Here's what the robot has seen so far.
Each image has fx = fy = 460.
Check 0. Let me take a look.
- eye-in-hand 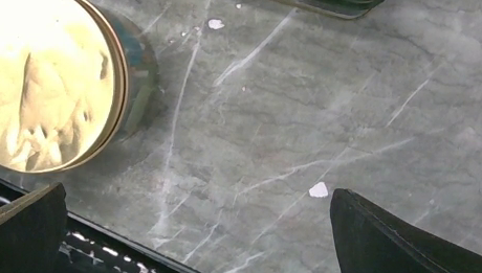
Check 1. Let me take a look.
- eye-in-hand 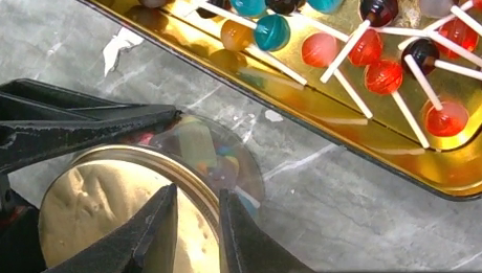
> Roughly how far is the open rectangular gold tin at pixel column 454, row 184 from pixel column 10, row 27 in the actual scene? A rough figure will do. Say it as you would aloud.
Two hundred twenty-six millimetres.
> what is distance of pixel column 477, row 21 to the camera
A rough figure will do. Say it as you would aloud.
One hundred seventy-two millimetres.
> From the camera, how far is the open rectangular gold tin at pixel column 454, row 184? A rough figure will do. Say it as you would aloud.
One hundred fifty-three millimetres.
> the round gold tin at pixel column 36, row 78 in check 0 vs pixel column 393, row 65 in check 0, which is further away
Pixel column 393, row 65 in check 0.
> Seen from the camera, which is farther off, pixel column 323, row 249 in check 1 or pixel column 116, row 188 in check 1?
Pixel column 323, row 249 in check 1.
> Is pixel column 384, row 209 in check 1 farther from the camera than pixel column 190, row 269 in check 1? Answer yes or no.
Yes.
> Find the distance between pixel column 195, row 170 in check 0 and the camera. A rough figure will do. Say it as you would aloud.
Two hundred fifty-seven millimetres.
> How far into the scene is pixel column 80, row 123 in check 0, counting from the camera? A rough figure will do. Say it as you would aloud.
One hundred ninety-two millimetres.
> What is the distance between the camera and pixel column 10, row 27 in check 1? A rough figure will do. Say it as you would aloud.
Two hundred forty millimetres.
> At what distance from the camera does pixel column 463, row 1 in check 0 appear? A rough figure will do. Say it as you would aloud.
Two hundred thirty-six millimetres.
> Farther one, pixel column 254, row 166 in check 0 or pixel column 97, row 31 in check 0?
Pixel column 254, row 166 in check 0.
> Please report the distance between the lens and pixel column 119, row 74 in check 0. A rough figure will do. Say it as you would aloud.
One hundred eighty-nine millimetres.
